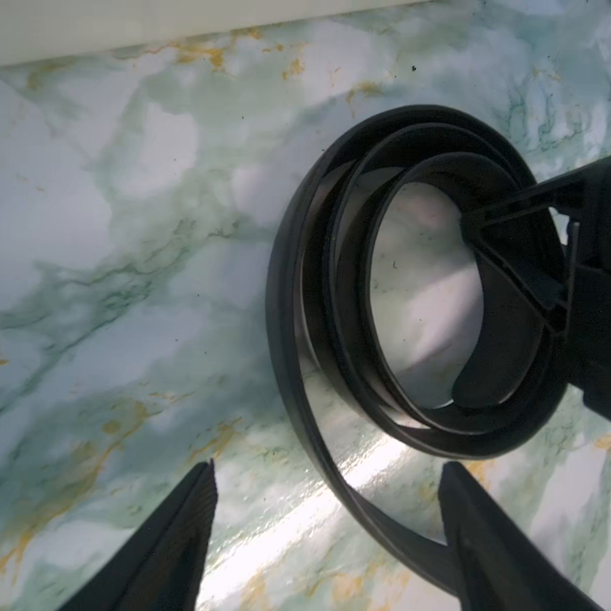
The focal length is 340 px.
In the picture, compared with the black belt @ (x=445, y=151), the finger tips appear lower.
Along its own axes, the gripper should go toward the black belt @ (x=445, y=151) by 6.0 cm right and 6.9 cm up.
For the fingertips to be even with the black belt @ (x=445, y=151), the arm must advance 11.0 cm.
